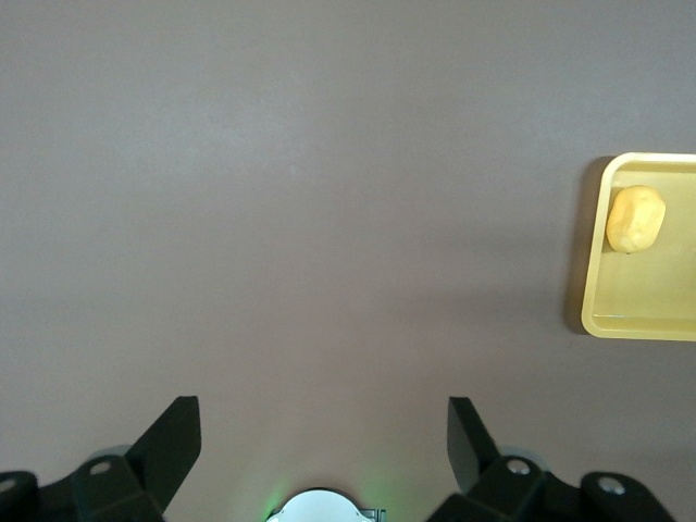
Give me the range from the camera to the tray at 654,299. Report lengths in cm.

About 62.2 centimetres from the camera.

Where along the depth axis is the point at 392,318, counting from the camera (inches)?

I'd say 25.2 inches.

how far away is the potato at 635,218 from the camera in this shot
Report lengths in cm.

55.6 centimetres from the camera.

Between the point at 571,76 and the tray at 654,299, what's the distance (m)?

0.347 metres

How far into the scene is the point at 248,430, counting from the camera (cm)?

Roughly 68.5 centimetres.

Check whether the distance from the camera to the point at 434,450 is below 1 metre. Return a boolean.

True

